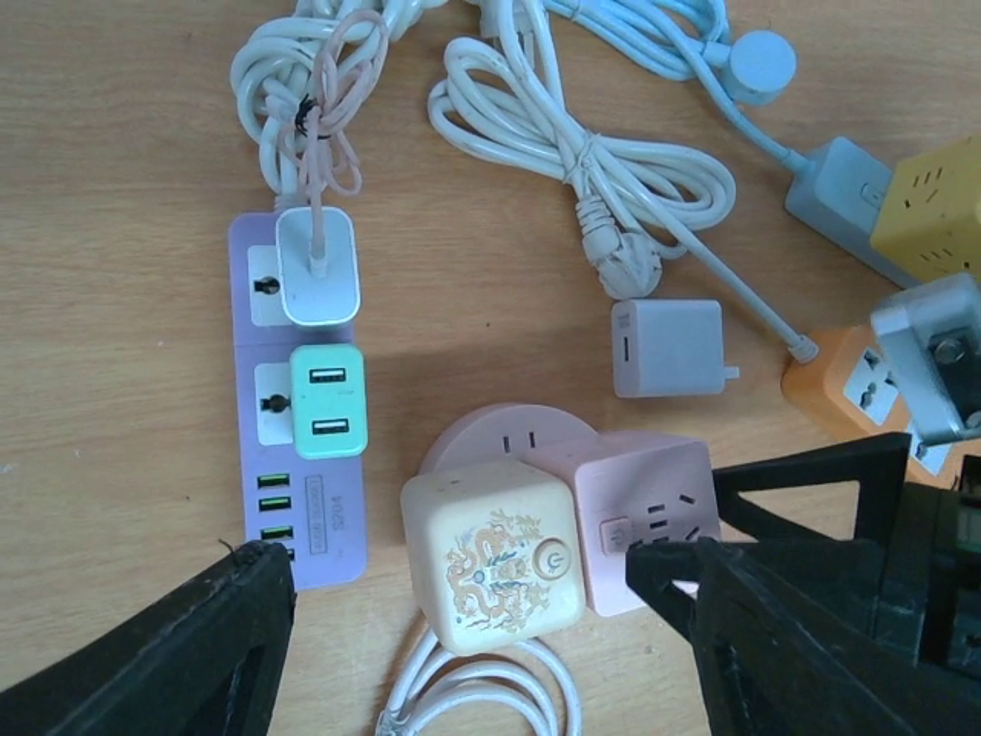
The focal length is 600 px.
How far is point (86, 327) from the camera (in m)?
0.26
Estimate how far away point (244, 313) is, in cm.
24.7
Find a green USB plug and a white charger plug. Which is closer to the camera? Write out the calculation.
Green USB plug: at (328, 405), depth ≈ 21.1 cm
White charger plug: at (666, 338), depth ≈ 30.4 cm
Comparison: 21.1 < 30.4
Closer to the camera: green USB plug
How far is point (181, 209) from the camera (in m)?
0.27
